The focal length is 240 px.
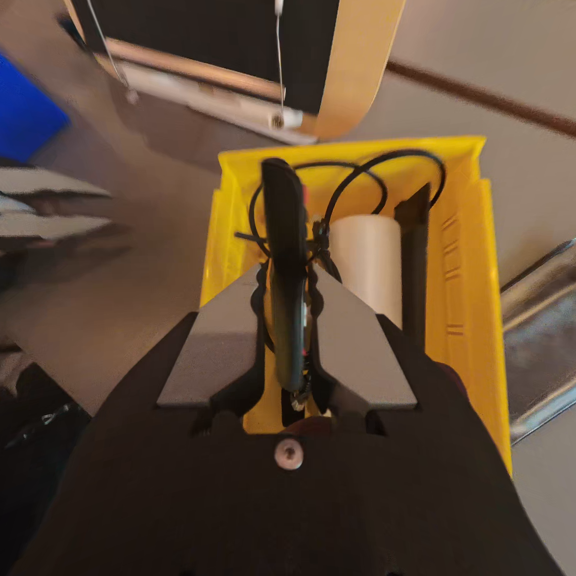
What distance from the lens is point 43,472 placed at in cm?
34.6

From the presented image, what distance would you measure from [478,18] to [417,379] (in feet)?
1.595

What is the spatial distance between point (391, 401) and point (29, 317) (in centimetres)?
48.1

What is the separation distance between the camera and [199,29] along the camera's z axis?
21.6 cm

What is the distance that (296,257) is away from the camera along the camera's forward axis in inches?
5.40

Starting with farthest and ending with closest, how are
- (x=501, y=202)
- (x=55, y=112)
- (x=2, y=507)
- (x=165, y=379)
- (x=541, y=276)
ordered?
(x=55, y=112) > (x=2, y=507) > (x=501, y=202) > (x=541, y=276) > (x=165, y=379)

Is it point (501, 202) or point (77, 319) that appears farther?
point (77, 319)

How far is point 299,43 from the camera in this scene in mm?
192

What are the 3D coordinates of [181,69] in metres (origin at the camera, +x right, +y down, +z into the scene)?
(-0.107, -0.220, 0.243)

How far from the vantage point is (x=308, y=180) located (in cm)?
23.2

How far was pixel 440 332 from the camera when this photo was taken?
0.708 feet

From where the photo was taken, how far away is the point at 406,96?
1.008 feet

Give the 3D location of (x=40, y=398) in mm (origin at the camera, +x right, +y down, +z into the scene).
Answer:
(-424, 189, 413)

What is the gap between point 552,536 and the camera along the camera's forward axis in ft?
0.714

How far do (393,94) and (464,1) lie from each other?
0.516 feet

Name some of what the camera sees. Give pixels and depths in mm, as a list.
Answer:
- white roll (364, 258): 209 mm
- blue bin (25, 118): 349 mm
- open yellow bin (343, 149): 198 mm

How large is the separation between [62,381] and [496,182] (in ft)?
1.926

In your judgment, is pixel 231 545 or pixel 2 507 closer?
pixel 231 545
